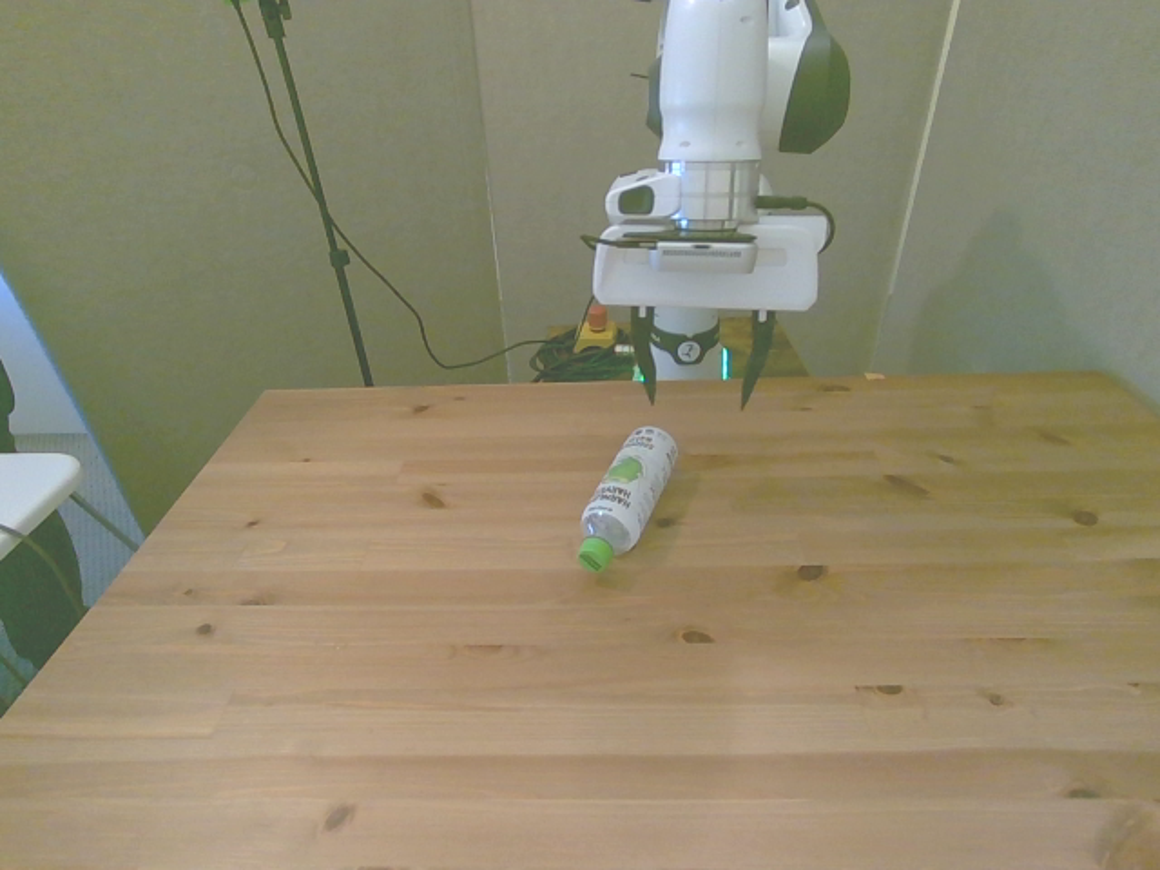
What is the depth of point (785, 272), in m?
0.595
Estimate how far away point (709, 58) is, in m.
0.524
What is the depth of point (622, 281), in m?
0.628
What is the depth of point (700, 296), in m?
0.618
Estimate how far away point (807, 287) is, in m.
0.595
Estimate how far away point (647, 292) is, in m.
0.627
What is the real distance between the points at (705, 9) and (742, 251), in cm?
18.1
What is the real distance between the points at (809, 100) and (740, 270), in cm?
15.5
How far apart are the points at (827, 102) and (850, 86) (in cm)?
3.1
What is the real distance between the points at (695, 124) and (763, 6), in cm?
9.5
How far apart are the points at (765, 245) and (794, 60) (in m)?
0.159
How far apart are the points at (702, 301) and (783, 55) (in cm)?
21.5
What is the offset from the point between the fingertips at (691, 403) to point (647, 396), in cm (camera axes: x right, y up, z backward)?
-4.2, 0.7, 0.5
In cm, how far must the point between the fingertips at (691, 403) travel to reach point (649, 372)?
5.2
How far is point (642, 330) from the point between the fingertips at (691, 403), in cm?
8.6
